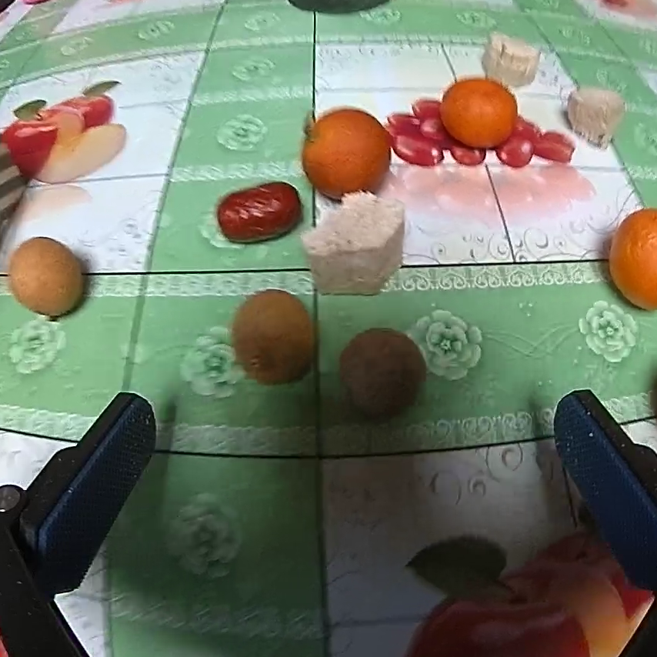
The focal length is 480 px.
Question: If a loop walks image rows from top to bottom, which of the red date @ (x=268, y=210) or the small brown fruit @ (x=271, y=325) does it hit last?
[A] the small brown fruit
[B] the red date
Answer: A

Question: If a horizontal line sweeps down the photo from its top edge, which would it touch first, the small brown fruit @ (x=271, y=325) or the red date @ (x=268, y=210)?
[A] the red date
[B] the small brown fruit
Answer: A

